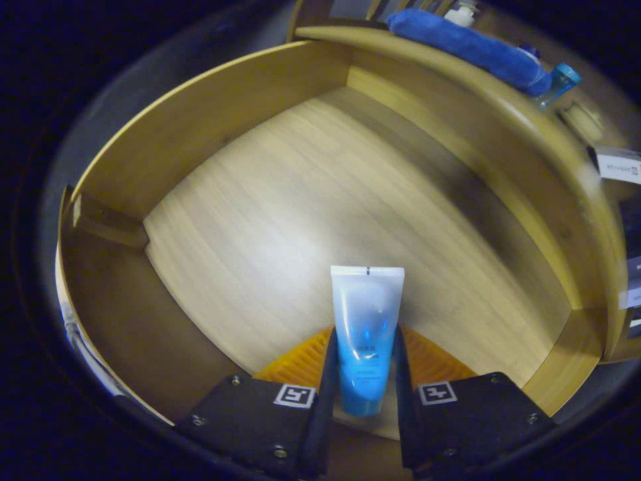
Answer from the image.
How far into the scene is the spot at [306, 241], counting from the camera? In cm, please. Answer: About 16.5 cm
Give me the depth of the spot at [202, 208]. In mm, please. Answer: About 180 mm
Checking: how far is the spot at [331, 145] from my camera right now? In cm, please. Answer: About 17.7 cm
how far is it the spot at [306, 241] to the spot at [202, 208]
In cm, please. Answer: About 10.8 cm
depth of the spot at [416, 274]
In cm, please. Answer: About 15.3 cm
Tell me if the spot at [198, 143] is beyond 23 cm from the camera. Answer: No
